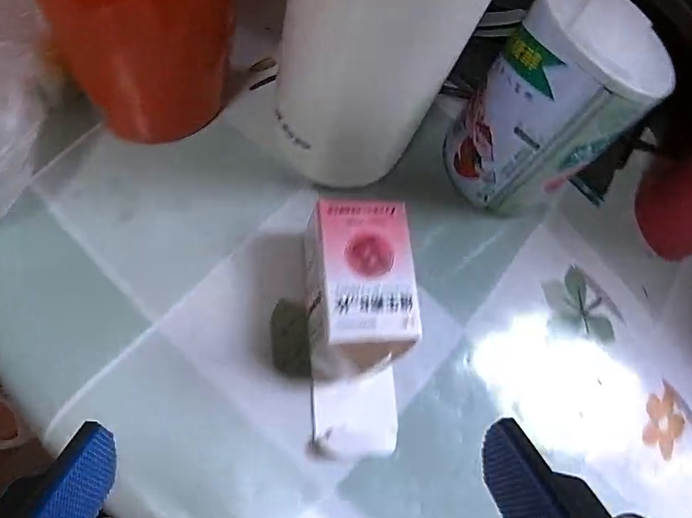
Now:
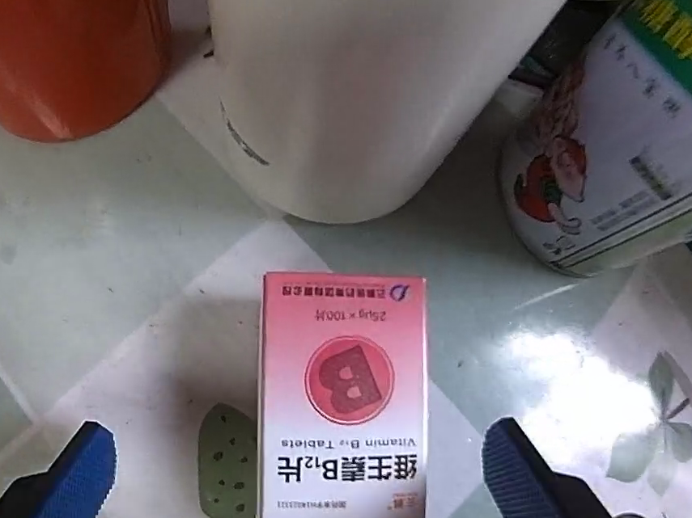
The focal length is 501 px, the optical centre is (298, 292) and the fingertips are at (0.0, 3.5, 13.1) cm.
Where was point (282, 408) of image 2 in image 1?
[334, 271]
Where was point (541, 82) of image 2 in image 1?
[467, 94]
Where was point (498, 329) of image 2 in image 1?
[454, 252]
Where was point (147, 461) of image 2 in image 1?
[237, 338]
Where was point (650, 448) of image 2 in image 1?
[575, 330]
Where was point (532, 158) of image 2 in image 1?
[462, 140]
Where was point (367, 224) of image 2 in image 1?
[366, 187]
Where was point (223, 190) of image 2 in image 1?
[272, 171]
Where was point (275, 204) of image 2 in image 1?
[309, 176]
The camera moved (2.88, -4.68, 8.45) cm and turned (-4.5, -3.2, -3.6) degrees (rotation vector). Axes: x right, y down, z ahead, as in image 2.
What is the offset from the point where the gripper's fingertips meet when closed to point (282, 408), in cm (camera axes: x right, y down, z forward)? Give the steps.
Match in image 1: (334, 271)
Lens distortion: small
Corrected for the turn = (334, 271) rotated by (4.5, 3.2, 3.6) degrees = (365, 234)
Shift in y = 234 - 408 = -174 px
Pixels from centre = 234 - 292 = -58 px
Depth = (focal length × move down - pixels from centre × move ahead) / shift = (501 × (-4.68) - (-58) × 8.45) / (-174) = (-2344.68 - (-490.1)) / (-174) = -1854.58 / (-174) = 10.7 cm
Right of the camera = (x - centre x) × depth / focal length = (282 - 298) × 10.7 / 501 = -0.3 cm
Down from the camera = (y - centre y) × depth / focal length = (408 - 292) × 10.7 / 501 = 2.5 cm
Offset = (right, down, depth) - fingertips = (-0.3, 2.5, 10.7) - (0.0, 3.5, 13.1) = (-0.3, -1.0, -2.4) cm
Between the fingers? maybe
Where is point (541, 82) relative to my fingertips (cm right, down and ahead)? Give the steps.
Match in image 1: (467, 94)
Lens distortion: too large to triangulate
Depth ≈ 16.2 cm
Right of the camera ≈ 9.2 cm
Down from the camera ≈ -8.0 cm
Offset = (right, down, depth) - fingertips = (9.2, -8.0, 16.2) - (0.0, 3.5, 13.1) = (9.2, -11.5, 3.1) cm
Between the fingers? no
